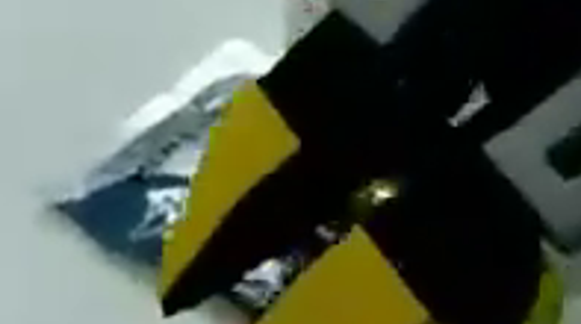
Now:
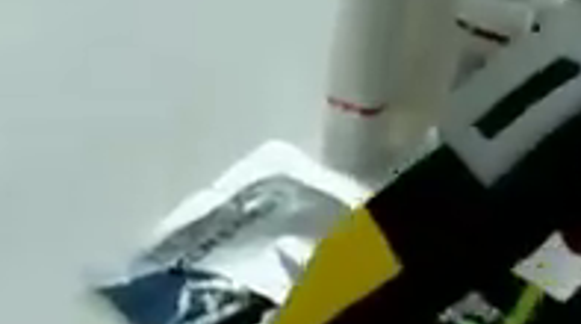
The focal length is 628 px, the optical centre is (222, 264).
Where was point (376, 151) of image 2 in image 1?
hidden
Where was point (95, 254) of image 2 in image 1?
[50, 173]
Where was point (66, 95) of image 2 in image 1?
[12, 28]
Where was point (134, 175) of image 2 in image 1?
[86, 92]
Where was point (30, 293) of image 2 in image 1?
out of view
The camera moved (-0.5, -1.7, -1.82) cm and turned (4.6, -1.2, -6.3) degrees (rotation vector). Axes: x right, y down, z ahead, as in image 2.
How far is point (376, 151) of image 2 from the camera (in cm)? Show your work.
Same point in image 1: hidden, so can't triangulate
Depth by eye ≈ 27.4 cm
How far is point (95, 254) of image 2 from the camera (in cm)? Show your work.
Same point in image 1: (50, 173)
Lens distortion: too large to triangulate
Depth by eye ≈ 23.4 cm
